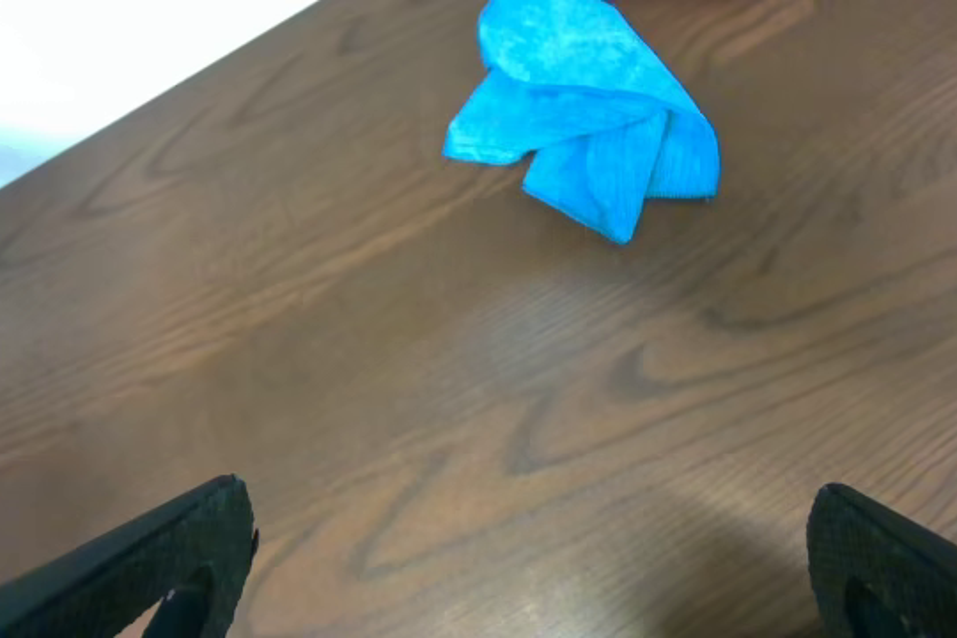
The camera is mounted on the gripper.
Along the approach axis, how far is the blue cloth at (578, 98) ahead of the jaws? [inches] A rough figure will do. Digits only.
17
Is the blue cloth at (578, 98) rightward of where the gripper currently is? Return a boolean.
true
